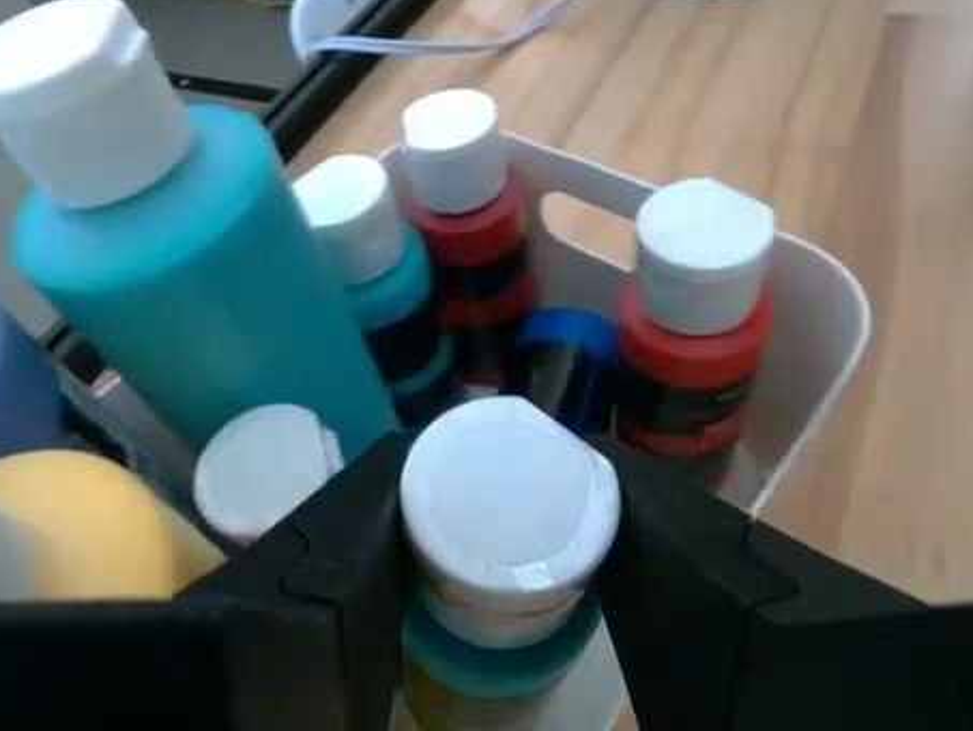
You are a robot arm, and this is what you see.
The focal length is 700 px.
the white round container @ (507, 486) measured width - 2.5 centimetres
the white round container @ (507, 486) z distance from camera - 8.3 centimetres
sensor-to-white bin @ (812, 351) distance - 15.9 centimetres
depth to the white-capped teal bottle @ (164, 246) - 11.4 centimetres
